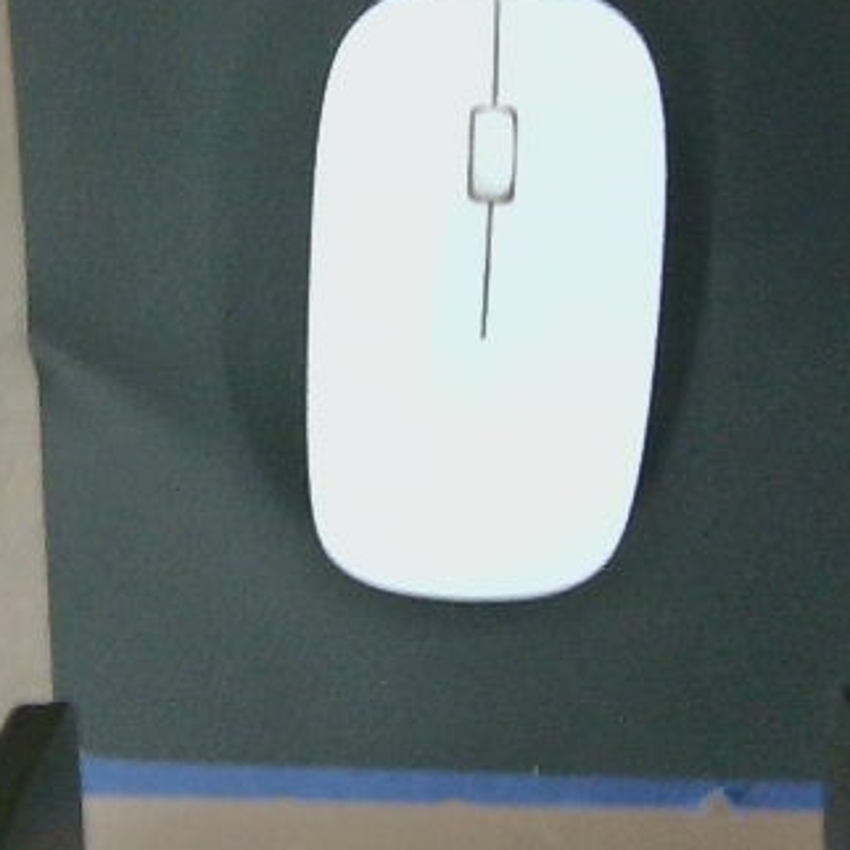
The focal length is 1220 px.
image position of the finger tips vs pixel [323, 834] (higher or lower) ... Higher.
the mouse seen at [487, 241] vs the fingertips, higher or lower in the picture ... Higher.
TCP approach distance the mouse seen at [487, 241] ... 5 cm.
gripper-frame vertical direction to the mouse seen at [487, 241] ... Up.
